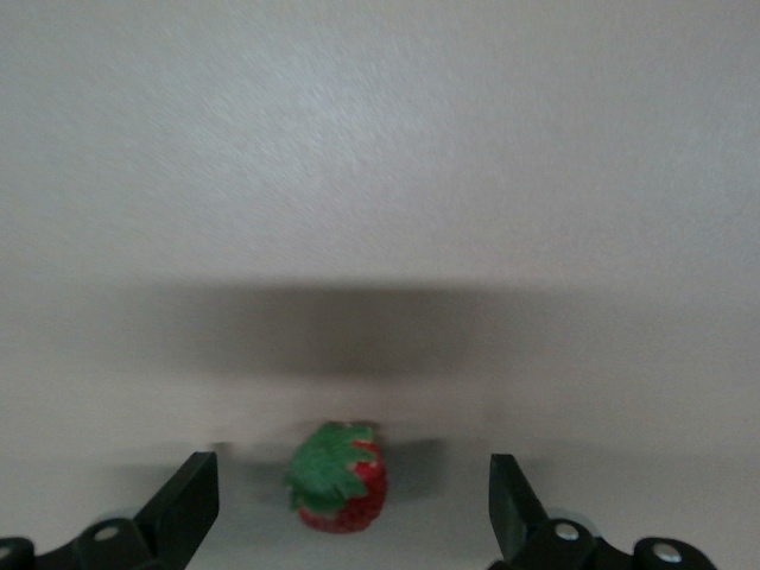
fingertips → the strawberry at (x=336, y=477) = 1.2 in
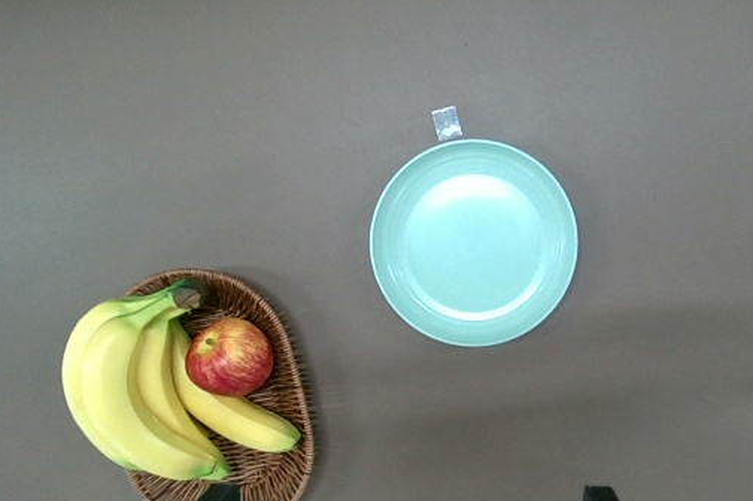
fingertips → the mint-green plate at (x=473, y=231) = 16.5 in
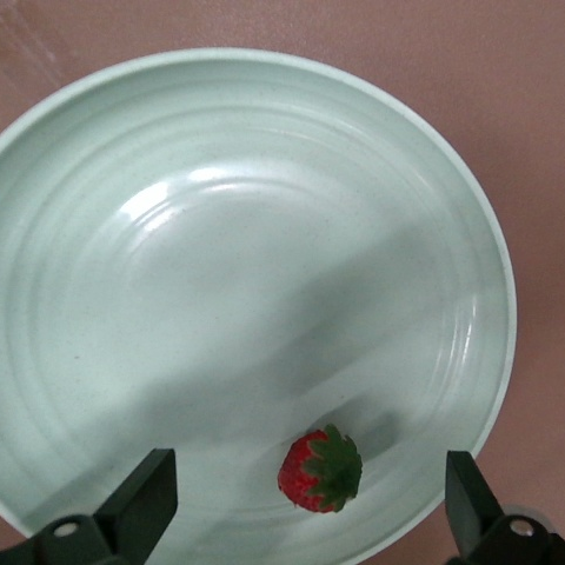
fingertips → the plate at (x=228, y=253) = 3.2 in
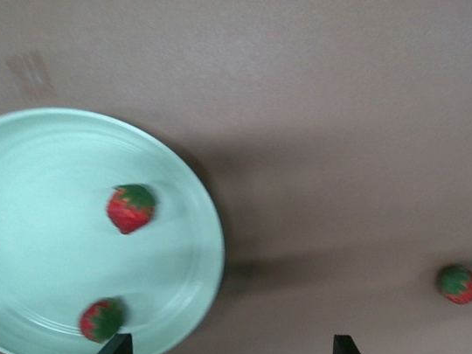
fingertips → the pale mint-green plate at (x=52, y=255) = 6.8 in
